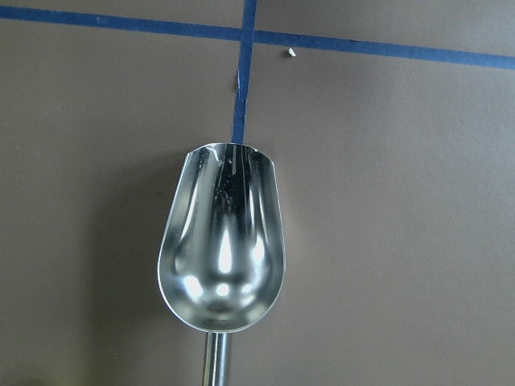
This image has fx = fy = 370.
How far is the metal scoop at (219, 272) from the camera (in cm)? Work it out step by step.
Actual span: about 16.2 cm
Opposite edges: (206, 342), (245, 146)
Span in pixels = sqrt((245 - 206)^2 + (342 - 146)^2) = 200 px
Distance = focal length * actual span / span in pixels = 370 * 16.2 / 200 = 30.0 cm
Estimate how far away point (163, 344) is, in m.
0.33
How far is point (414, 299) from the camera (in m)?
0.33
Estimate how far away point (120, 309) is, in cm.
33.0
